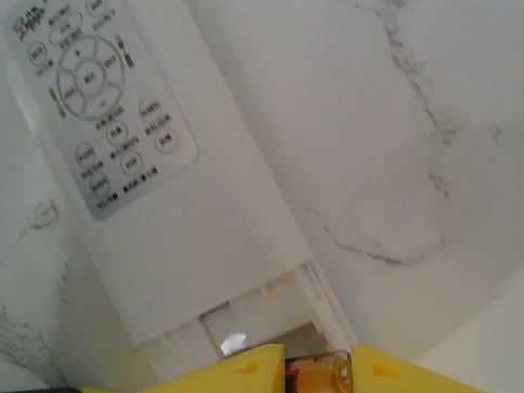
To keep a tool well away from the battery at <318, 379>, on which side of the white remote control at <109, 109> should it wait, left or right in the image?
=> left
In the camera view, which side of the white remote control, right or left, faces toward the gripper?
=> right
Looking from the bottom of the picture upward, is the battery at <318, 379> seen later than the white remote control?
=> no
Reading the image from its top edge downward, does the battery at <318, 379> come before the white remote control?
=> no
